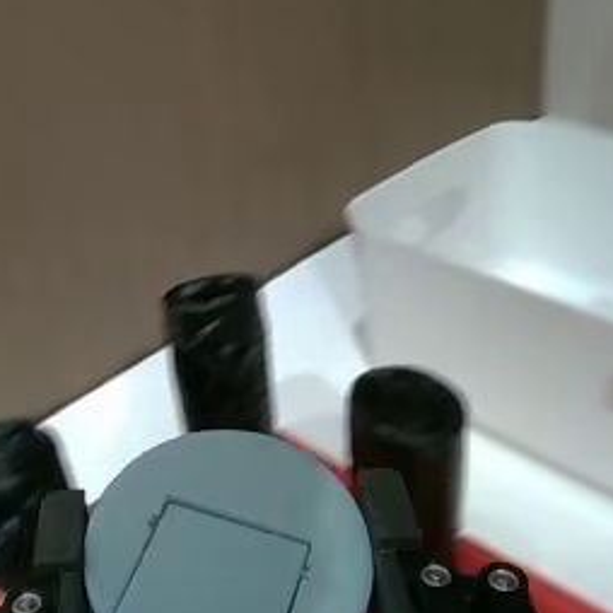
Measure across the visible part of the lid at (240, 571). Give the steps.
Real size ≈ 4.9 cm
Endpoints: (88, 589), (371, 557)
Size in the image = √((371 - 88)² + (589 - 557)²) = 285 px
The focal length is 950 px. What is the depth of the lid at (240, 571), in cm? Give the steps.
Distance = focal length · real size / size in the image = 950 · 4.9 / 285 = 16.3 cm
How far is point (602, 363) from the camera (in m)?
0.47
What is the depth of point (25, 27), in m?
0.54
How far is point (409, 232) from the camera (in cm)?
64.1
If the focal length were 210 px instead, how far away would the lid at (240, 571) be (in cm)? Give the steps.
Distance = focal length · real size / size in the image = 210 · 4.9 / 285 = 3.6 cm
